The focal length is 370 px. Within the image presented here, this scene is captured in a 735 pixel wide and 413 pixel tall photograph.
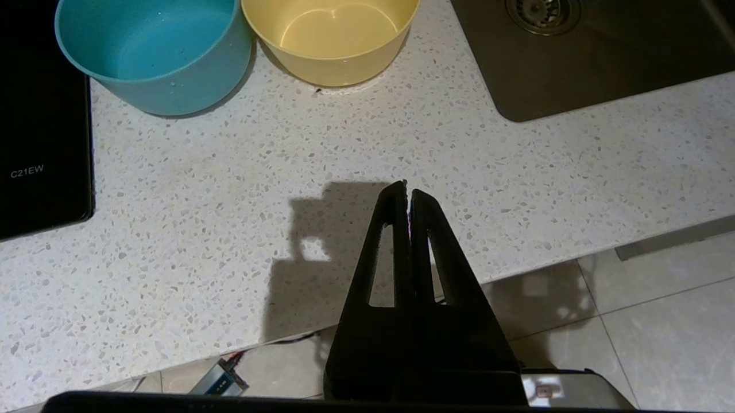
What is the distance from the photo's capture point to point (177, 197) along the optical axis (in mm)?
259

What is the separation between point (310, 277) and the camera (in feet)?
0.79

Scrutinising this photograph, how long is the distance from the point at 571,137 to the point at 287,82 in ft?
0.70

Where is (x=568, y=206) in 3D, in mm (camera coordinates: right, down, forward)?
(134, -4, 251)

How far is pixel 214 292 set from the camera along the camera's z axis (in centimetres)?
24.0

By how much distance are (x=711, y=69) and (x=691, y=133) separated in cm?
5.9

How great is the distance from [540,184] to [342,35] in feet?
0.62

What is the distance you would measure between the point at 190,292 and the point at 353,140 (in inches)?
5.87

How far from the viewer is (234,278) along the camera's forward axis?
0.24 metres

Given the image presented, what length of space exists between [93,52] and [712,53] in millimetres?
461

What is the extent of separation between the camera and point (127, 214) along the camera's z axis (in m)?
0.26

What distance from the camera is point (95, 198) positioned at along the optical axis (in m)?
0.26

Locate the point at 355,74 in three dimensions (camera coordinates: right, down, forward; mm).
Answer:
(-10, -98, 267)

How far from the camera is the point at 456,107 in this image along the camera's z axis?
0.28 m

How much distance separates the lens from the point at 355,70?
26.2cm

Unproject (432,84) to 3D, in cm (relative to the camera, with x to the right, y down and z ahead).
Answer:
(4.7, -9.6, 28.1)

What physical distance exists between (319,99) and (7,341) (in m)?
0.26

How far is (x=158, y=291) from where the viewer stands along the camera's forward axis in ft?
0.79
